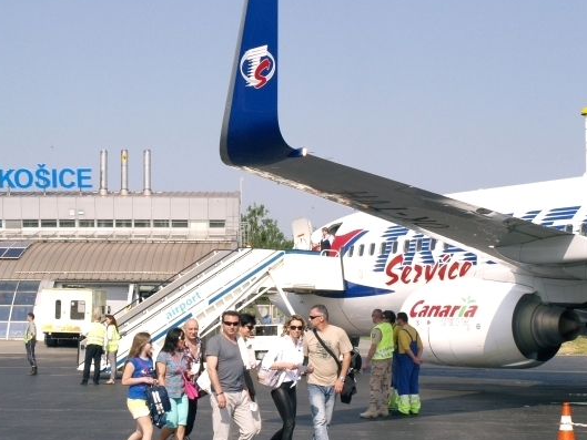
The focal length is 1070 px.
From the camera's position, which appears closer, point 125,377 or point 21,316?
point 125,377

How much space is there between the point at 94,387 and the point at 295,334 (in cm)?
1206

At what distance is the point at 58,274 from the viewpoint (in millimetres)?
52923

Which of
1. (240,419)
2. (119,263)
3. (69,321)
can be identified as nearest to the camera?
(240,419)

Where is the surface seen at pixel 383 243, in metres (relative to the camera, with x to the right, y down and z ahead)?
(1.88, 0.49, 22.50)

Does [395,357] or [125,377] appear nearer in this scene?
[125,377]

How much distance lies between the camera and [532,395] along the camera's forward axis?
1951cm

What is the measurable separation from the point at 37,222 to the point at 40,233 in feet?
3.53

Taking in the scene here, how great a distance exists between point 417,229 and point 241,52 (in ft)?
20.8

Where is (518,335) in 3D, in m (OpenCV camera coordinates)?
(3.48, 1.78, 16.58)

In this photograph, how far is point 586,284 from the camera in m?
17.3

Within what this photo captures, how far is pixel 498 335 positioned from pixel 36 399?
8273 mm

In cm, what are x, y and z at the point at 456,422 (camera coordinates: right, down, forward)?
(226, 281, 1489)

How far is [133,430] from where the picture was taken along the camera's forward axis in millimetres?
14087

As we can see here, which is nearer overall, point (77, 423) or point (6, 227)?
point (77, 423)

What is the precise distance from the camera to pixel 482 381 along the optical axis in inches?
925

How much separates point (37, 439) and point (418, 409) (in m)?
5.89

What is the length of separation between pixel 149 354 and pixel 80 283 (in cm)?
4332

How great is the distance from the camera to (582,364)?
98.7 feet

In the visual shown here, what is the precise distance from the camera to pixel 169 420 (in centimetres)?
1113

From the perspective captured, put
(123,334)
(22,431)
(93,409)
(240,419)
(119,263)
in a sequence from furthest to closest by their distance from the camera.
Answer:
(119,263), (123,334), (93,409), (22,431), (240,419)

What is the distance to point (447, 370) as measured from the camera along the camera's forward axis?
2801 cm

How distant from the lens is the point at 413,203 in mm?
15050
